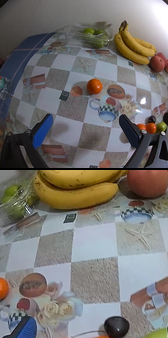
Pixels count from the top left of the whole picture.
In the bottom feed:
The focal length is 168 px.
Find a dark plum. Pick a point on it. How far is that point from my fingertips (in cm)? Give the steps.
Where the fingertips would meet: at (102, 317), depth ≈ 12.9 cm
Dark plum: at (116, 327), depth ≈ 16.8 cm
Forward = object depth - fingertip depth = 16.8 - 12.9 = 3.9 cm
Right of the fingertips ≈ 1.5 cm
Down from the fingertips ≈ 2.3 cm
Distance = √(forward² + right² + down²) = √(3.9² + 1.5² + 2.3²) = 4.8 cm
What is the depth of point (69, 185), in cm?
25.6
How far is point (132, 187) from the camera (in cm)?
25.2
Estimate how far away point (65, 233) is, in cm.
26.5
